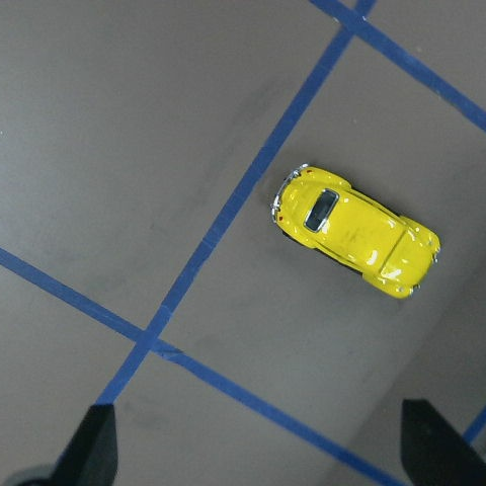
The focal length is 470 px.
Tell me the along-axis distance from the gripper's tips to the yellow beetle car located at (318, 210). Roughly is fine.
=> 5 inches
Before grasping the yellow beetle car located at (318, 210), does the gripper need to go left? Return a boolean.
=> false
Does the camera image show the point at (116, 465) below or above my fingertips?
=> below
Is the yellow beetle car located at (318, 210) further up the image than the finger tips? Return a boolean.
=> true
